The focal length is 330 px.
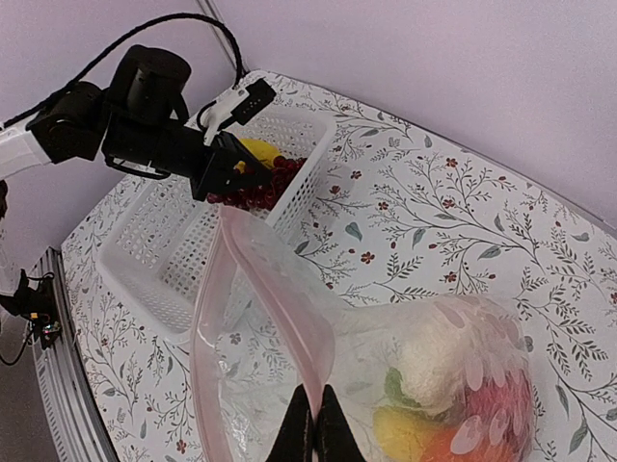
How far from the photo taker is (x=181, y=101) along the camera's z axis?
0.294 m

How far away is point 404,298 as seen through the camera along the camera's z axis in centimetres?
36.5

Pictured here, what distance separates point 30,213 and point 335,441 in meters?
0.918

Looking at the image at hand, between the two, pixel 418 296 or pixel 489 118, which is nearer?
pixel 418 296

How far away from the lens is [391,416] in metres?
0.254

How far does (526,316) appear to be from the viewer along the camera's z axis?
0.304m

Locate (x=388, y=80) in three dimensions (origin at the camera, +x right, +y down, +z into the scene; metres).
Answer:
(0.130, -0.248, 0.499)

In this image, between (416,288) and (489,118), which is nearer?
(416,288)

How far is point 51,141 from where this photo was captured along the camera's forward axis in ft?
0.811

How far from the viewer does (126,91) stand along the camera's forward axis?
255 millimetres

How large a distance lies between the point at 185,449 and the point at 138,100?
40.9cm

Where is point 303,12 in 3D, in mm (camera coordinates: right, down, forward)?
(-12, -390, 505)

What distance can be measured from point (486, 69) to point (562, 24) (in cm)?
12.8

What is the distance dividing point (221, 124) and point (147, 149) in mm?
86

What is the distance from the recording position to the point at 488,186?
0.407 metres

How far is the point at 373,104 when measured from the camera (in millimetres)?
577

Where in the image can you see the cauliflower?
(439, 361)

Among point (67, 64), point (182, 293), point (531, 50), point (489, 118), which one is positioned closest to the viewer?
point (531, 50)
